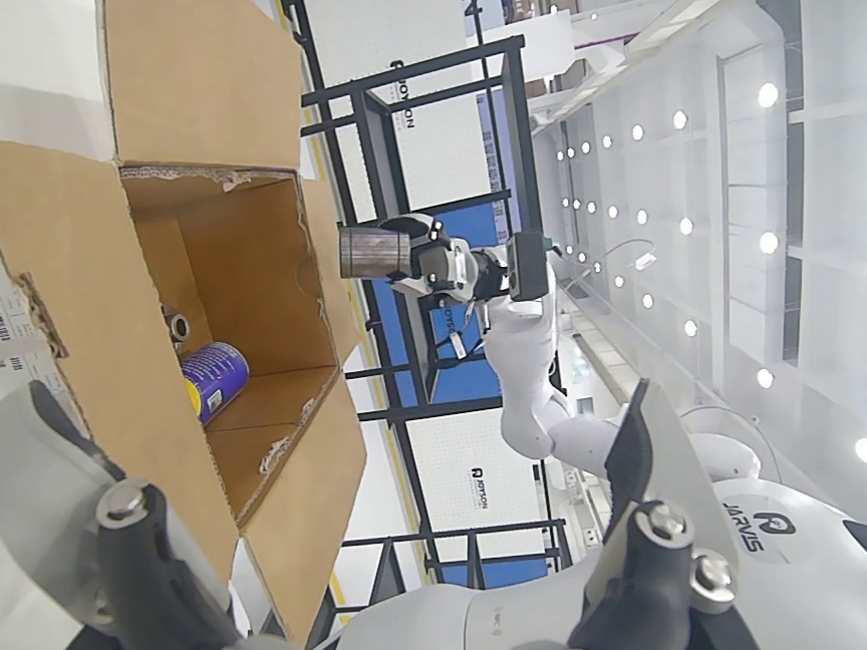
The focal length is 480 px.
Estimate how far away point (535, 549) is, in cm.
393.2
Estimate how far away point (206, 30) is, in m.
0.294
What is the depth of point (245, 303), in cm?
56.6
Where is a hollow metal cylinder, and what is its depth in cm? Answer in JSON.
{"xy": [369, 254], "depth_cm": 50.8}
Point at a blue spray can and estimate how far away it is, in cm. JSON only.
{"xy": [217, 373], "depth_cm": 47.0}
